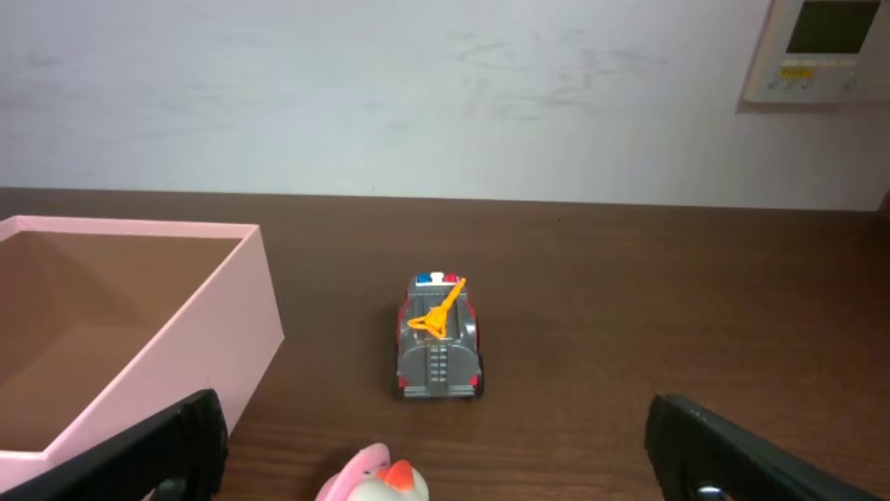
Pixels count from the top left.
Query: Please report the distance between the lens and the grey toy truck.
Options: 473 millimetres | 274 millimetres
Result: 274 millimetres
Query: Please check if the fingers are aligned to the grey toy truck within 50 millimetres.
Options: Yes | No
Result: No
